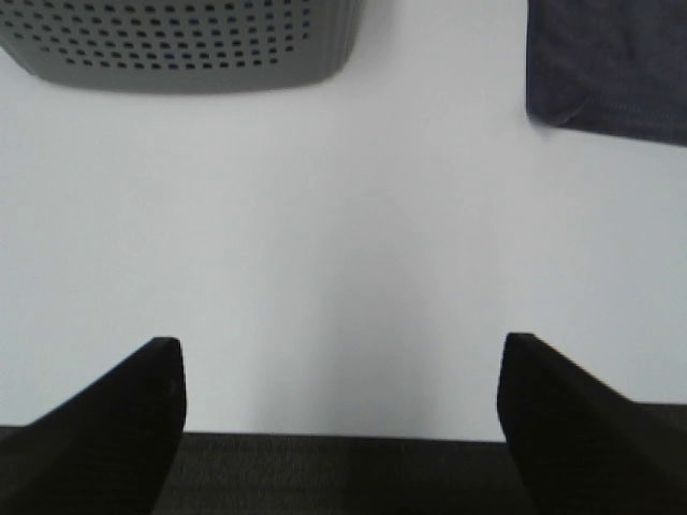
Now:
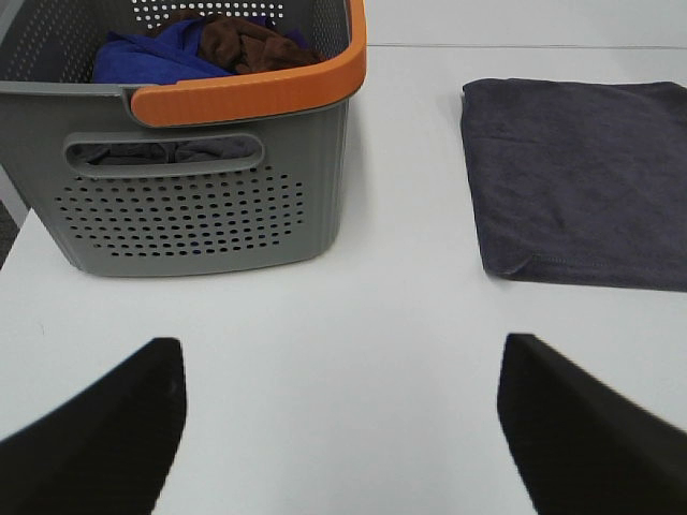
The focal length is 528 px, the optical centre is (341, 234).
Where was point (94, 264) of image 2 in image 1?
[46, 71]
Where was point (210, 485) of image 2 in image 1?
[198, 339]
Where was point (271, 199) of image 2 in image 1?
[267, 3]
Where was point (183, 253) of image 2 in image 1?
[155, 67]
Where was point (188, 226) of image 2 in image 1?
[161, 34]
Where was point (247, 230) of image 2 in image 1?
[237, 43]
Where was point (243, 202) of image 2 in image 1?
[230, 6]
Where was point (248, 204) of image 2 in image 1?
[237, 9]
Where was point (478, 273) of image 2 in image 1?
[518, 114]
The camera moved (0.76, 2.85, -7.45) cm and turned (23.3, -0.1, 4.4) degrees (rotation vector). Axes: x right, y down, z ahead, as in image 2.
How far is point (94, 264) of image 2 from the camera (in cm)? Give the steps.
In image 1: (46, 71)
Lens distortion: small
Without the rotation = (46, 71) rotated by (-23.3, 0.1, -4.4) degrees = (53, 313)
Parallax in y = 313 - 264 = 49 px
Pixels from centre = 313 - 234 = 79 px
Depth = (focal length × move down - pixels from centre × move ahead) / parallax = (528 × 2.85 - 79 × (-7.45)) / 49 = (1504.8 - (-588.55)) / 49 = 2093.35 / 49 = 42.7 cm
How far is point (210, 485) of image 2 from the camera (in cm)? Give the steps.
In image 1: (198, 339)
Lens distortion: small
Without the rotation = (198, 339) rotated by (-23.3, 0.1, -4.4) degrees = (191, 611)
Parallax in y = 611 - 485 = 126 px
Pixels from centre = 611 - 234 = 377 px
Depth = (focal length × move down - pixels from centre × move ahead) / parallax = (528 × 2.85 - 377 × (-7.45)) / 126 = (1504.8 - (-2808.65)) / 126 = 4313.45 / 126 = 34.2 cm
